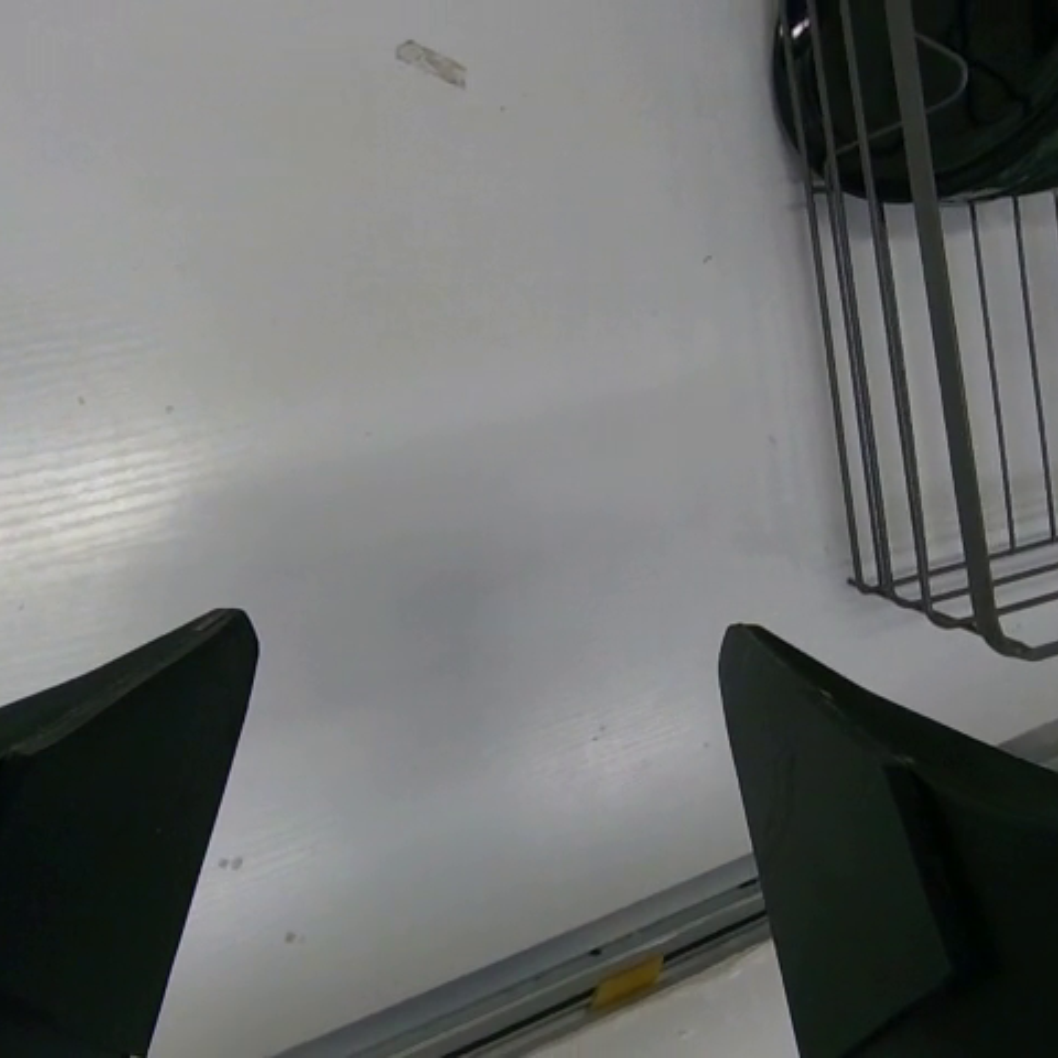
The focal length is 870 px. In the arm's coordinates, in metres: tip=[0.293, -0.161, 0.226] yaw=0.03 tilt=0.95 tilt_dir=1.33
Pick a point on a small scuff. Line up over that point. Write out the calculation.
Small scuff: pixel (426, 60)
Where the gripper would land: (317, 587)
Error right in the picture ~ 0.040 m
Error up in the picture ~ 0.218 m
Picture right, in the arm's axes = (cos(yaw), sin(yaw)) = (cos(0.03), sin(0.03)) = (1.000, 0.030)
Picture up, in the arm's axes = (-sin(yaw), cos(yaw)) = (-0.030, 1.000)
Move = error right * picture right + error up * picture up = 0.040 * (1.000, 0.030) + 0.218 * (-0.030, 1.000) = (0.033, 0.219) m
New position = tip + move = (0.293, -0.161) + (0.033, 0.219) = (0.326, 0.058) m
Distance to move = sqrt(0.033**2 + 0.219**2) = 0.221 m
Lined up already (within 0.02 m)? 0.221 >= 0.02, so no
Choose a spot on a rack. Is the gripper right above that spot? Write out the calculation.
Rack: pixel (1015, 369)
Where the gripper would land: (317, 587)
Error right in the picture ~ 0.376 m
Error up in the picture ~ 0.118 m
Picture right, in the arm's axes = (cos(yaw), sin(yaw)) = (cos(0.03), sin(0.03)) = (1.000, 0.030)
Picture up, in the arm's axes = (-sin(yaw), cos(yaw)) = (-0.030, 1.000)
Move = error right * picture right + error up * picture up = 0.376 * (1.000, 0.030) + 0.118 * (-0.030, 1.000) = (0.372, 0.129) m
New position = tip + move = (0.293, -0.161) + (0.372, 0.129) = (0.665, -0.032) m
Distance to move = sqrt(0.372**2 + 0.129**2) = 0.394 m
Lined up (within 0.02 m)? 0.394 >= 0.02, so no
